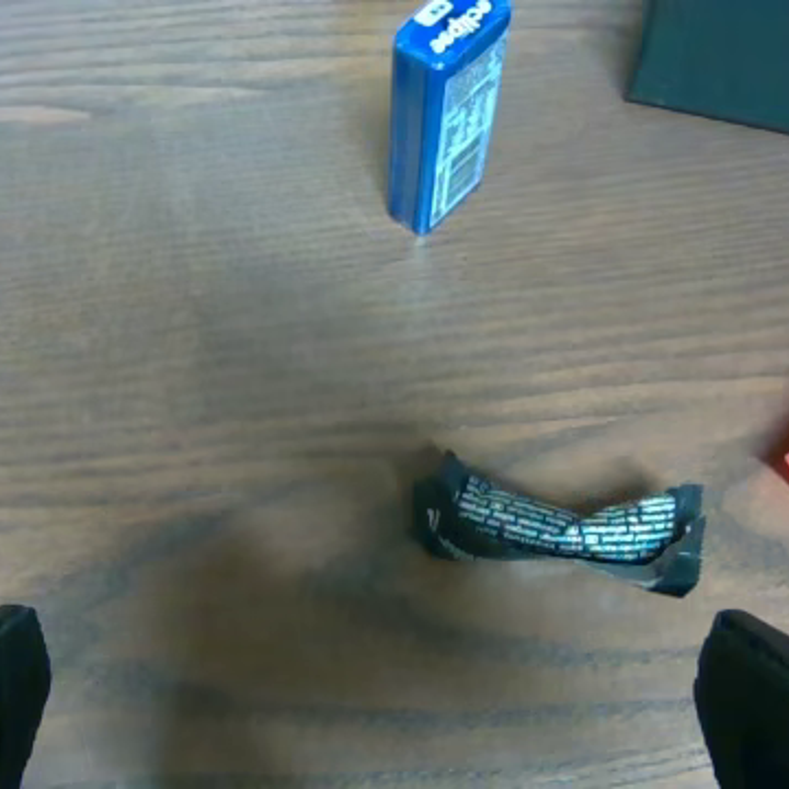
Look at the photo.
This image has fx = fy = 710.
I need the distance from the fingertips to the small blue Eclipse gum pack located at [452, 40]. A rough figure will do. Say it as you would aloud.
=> one hundred eighty-two millimetres
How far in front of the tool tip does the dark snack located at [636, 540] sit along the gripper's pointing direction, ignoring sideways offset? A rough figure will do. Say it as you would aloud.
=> eighty-one millimetres
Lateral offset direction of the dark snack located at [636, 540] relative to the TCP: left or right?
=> right
